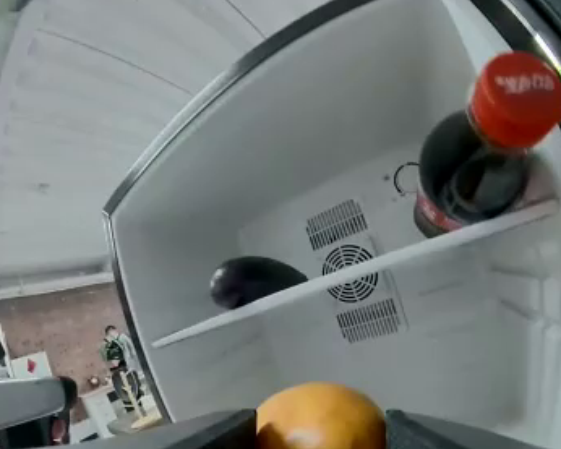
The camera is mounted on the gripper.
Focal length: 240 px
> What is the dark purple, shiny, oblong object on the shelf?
An eggplant
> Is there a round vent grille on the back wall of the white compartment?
Yes, there is.
> I need to know: is the spot at [93, 256] over 200 centimetres from the camera? Yes or no?
yes
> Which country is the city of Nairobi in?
Kenya
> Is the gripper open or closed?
Partly open, around an orange object
> Give the depth of the spot at [440, 182] relative to the camera. Measure in cm.
Depth: 11.6 centimetres.
> Is it the spot at [297, 245] or the orange at [321, 448] that's closer to the camera?
The orange at [321, 448].
